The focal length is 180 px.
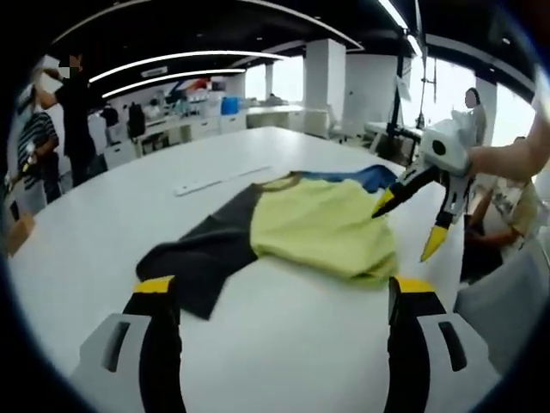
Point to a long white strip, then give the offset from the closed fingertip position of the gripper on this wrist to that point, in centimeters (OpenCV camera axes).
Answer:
[219, 180], offset (-16.6, -11.0, 34.4)

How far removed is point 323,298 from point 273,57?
255.53 inches

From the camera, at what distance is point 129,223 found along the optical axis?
30.4cm

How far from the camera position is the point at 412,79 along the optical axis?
2.731 meters

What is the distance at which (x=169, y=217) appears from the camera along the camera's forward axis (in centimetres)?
33.0

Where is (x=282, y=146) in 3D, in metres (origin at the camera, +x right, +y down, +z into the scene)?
(-0.001, -0.233, 0.743)

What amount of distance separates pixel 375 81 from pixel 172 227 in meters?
5.167

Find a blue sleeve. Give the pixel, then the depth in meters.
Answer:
(361, 176), 0.492 meters

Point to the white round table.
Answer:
(86,232)

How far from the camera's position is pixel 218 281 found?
8.36 inches

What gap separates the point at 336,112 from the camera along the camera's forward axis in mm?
4007

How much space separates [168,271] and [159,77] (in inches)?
264.43

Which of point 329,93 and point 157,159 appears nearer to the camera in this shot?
point 157,159

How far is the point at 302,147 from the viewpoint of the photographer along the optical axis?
737mm

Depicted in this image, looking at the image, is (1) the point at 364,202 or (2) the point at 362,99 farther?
(2) the point at 362,99

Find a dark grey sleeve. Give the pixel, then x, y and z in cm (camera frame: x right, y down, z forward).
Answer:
[202, 254], at (-11.8, 7.6, 24.4)

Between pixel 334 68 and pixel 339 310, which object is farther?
pixel 334 68

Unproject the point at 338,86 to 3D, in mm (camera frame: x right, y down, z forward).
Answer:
(1366, -2840, 3684)

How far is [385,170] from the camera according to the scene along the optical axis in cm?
50.4

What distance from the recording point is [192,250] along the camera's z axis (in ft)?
0.818

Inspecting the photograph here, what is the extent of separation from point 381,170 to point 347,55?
532.0cm
